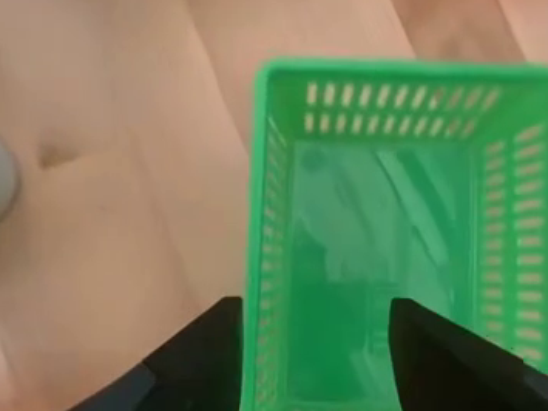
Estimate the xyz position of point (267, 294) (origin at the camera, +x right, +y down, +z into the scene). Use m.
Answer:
(-0.002, 0.034, 0.190)

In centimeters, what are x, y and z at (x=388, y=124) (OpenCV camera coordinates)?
(5.0, -3.5, 22.2)

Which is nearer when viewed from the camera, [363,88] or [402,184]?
[363,88]

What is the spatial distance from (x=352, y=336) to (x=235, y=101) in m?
0.12

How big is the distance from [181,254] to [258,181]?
8.2 cm

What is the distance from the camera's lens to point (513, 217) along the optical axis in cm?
20.7

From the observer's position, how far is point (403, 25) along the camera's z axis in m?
0.25

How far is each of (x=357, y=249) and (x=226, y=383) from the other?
16.7 centimetres

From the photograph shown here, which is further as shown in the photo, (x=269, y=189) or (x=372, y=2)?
(x=372, y=2)

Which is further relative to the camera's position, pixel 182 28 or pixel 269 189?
pixel 182 28

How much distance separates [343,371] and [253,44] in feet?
0.54

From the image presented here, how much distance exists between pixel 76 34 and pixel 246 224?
12.9 cm

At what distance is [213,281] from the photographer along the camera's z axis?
23.6 centimetres

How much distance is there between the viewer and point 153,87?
0.821ft

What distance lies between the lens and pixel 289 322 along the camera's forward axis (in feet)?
0.76

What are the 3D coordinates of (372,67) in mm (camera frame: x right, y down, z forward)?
(35, -49, 181)

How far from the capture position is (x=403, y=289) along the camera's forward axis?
0.756ft

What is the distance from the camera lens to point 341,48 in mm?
248

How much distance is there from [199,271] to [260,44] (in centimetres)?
11.5

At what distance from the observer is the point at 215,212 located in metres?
0.24

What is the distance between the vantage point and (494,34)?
0.24 meters
